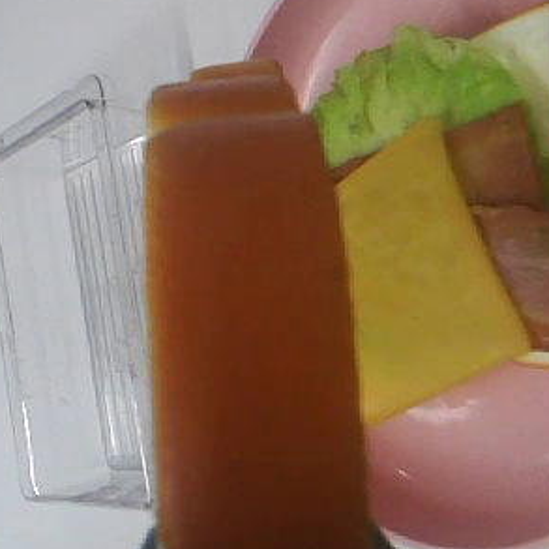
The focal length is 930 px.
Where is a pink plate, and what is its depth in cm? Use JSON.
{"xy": [508, 461], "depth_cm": 31.5}
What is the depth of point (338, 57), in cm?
35.9
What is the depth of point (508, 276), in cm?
27.1
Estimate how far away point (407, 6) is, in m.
0.334
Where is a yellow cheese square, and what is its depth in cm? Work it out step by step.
Pixel: (433, 310)
Edges: (359, 167), (449, 385)
Size in pixels = √((449 - 359)² + (385 - 167)²) = 236 px
Physical size ≈ 7.8 cm
Distance from the camera = focal length · physical size / size in pixels = 930 · 7.8 / 236 = 30.7 cm
